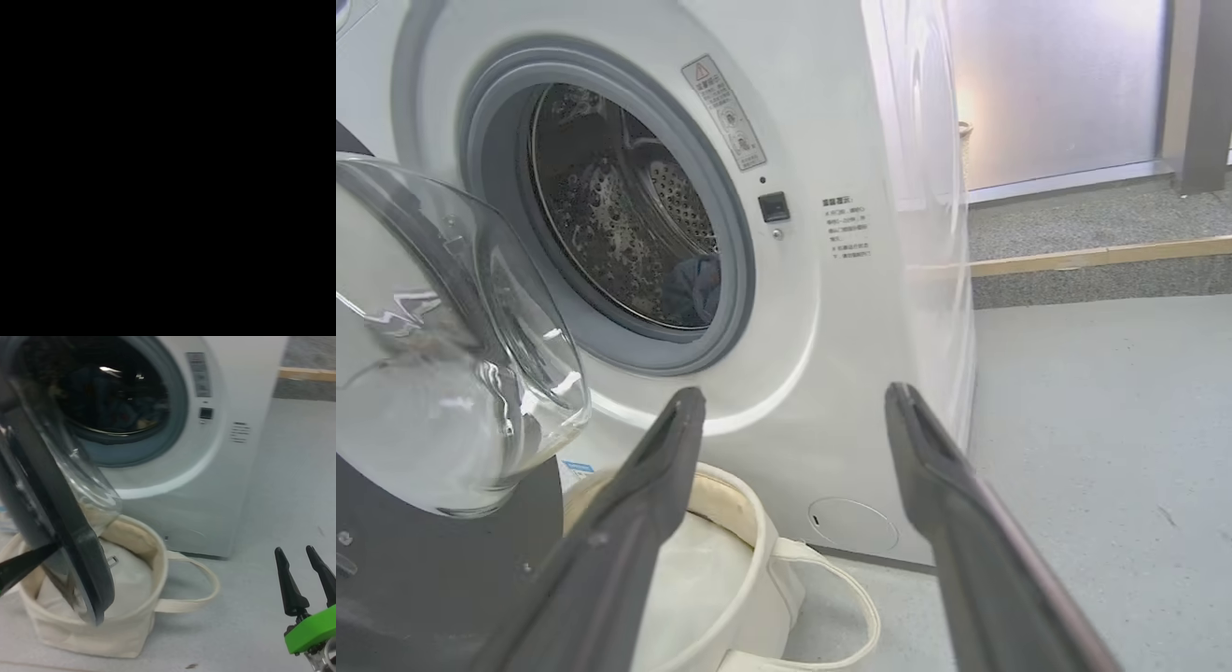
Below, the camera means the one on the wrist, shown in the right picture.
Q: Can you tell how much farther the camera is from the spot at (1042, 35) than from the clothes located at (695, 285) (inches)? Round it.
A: 11 inches
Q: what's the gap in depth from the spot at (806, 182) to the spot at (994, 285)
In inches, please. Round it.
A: 27 inches
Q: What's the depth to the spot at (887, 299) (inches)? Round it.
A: 15 inches
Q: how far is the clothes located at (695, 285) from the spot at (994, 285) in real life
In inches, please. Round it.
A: 27 inches
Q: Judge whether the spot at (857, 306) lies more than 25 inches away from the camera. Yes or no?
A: no
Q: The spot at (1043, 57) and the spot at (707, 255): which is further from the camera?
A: the spot at (1043, 57)
